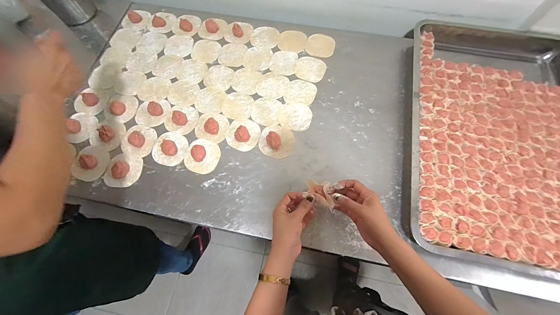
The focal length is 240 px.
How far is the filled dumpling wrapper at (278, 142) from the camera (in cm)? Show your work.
Endpoints: (258, 142), (294, 142)
Real size: about 8.5 cm
Size in the image = 294 - 258 = 36 px
Distance = focal length * real size / size in the image = 240 * 8.5 / 36 = 56.7 cm
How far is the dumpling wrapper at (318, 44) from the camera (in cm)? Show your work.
Endpoints: (305, 45), (335, 45)
Real size: about 8.7 cm
Size in the image = 335 - 305 = 30 px
Distance = focal length * real size / size in the image = 240 * 8.7 / 30 = 69.6 cm
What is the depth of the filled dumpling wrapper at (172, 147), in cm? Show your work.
Endpoints: (177, 133), (163, 165)
Real size: about 8.2 cm
Size in the image = sqrt((177 - 163)^2 + (165 - 133)^2) = 35 px
Distance = focal length * real size / size in the image = 240 * 8.2 / 35 = 56.2 cm
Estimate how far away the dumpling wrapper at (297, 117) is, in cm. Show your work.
Endpoints: (278, 117), (312, 117)
Real size: about 8.5 cm
Size in the image = 312 - 278 = 34 px
Distance = focal length * real size / size in the image = 240 * 8.5 / 34 = 60.0 cm
